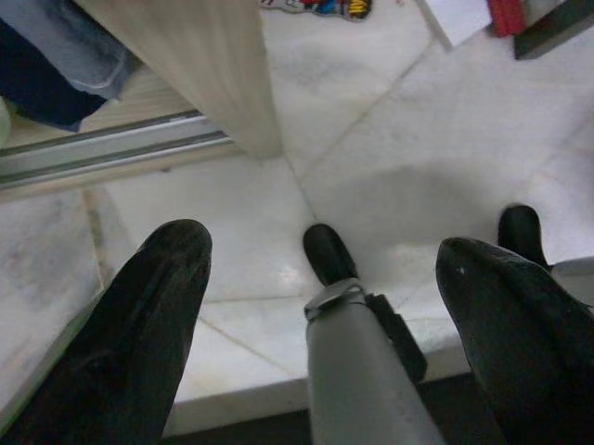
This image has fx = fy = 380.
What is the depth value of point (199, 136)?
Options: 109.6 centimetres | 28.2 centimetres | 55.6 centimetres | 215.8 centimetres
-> 55.6 centimetres
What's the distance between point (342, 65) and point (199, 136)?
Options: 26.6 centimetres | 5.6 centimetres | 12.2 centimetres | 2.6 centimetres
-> 26.6 centimetres
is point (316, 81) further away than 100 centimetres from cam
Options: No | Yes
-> No
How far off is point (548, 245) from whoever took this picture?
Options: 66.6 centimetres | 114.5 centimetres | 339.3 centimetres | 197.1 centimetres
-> 66.6 centimetres
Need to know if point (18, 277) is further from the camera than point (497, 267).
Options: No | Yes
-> Yes
